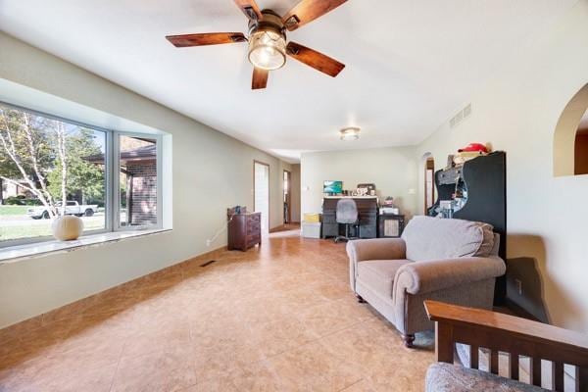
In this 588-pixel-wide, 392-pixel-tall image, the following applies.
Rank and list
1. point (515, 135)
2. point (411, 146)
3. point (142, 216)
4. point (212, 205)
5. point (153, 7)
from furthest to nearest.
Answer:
1. point (411, 146)
2. point (212, 205)
3. point (142, 216)
4. point (515, 135)
5. point (153, 7)

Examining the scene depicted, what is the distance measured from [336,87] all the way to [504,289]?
8.58 feet

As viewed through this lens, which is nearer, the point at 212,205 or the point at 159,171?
the point at 159,171

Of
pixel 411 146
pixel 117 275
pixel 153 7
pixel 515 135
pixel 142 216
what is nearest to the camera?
pixel 153 7

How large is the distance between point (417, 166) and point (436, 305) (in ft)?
17.1

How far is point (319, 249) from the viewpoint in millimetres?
4609

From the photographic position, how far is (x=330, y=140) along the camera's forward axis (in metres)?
5.06

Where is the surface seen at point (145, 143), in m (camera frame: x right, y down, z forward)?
(-2.17, -0.77, 3.28)

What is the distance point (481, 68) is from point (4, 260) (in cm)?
447

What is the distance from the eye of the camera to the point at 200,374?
138 cm

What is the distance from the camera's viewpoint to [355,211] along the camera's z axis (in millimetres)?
5051

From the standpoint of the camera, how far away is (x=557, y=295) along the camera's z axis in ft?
5.18

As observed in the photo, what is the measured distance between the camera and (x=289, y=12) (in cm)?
132

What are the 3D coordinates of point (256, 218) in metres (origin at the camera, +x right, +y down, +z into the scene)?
(-0.80, 0.47, 4.74)

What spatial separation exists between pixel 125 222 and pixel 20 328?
1.47 metres

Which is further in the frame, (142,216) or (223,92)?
(142,216)

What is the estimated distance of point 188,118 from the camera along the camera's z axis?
360 cm

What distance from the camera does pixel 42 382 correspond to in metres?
1.33

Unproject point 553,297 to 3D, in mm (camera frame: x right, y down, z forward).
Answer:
(1866, 730, 1612)

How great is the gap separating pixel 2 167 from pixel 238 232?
9.78 feet

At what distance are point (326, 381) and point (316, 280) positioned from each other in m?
1.57

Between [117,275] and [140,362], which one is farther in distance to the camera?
[117,275]

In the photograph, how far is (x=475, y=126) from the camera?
2.70m
